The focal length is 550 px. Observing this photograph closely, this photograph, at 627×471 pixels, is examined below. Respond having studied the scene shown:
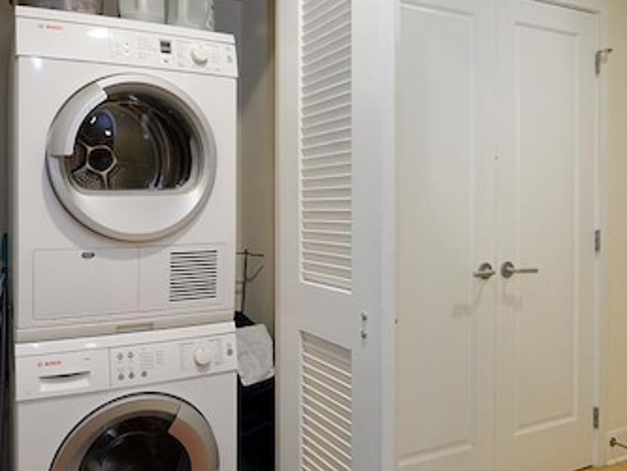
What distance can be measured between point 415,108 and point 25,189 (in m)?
1.39

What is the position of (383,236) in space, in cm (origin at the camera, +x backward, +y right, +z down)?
(-113, 14, 0)

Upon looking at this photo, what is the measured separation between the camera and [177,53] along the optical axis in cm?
152

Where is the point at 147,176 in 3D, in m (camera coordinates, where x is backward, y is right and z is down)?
(-1.63, -0.51, -0.18)

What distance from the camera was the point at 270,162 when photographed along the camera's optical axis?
2.01 meters

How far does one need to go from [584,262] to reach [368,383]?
6.00ft

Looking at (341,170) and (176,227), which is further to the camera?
(176,227)

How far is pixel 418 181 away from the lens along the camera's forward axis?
2.10m

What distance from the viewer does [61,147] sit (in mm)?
1337

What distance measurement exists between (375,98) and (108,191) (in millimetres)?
780

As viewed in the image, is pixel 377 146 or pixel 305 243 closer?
pixel 377 146

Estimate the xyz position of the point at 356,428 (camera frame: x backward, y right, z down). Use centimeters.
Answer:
(-121, 9, 42)

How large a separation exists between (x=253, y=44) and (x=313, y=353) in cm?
132

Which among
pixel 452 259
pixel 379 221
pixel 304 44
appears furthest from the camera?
pixel 452 259

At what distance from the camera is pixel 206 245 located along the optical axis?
1593 mm

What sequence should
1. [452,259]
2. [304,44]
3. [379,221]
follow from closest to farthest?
1. [379,221]
2. [304,44]
3. [452,259]

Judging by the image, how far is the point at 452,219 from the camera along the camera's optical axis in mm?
2203

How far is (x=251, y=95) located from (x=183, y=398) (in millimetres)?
1226

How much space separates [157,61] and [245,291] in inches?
41.7

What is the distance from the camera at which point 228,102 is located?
1.60 m

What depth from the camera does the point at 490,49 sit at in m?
2.29

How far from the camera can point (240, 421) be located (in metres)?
1.90

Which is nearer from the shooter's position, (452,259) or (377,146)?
(377,146)
